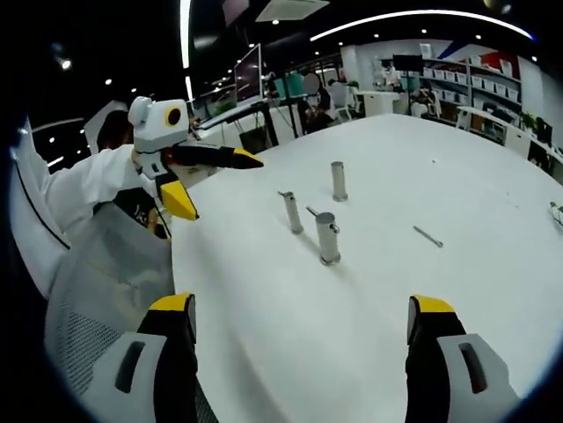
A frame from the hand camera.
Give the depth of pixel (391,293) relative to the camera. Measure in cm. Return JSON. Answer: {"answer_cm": 16.3}
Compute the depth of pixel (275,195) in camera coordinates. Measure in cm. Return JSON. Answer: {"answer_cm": 36.7}
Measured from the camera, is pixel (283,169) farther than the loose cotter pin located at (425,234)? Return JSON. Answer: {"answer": true}
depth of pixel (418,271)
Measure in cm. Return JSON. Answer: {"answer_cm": 17.1}
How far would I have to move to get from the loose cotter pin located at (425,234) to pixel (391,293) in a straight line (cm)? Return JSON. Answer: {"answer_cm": 10.5}
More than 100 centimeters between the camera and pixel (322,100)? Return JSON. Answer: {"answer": true}
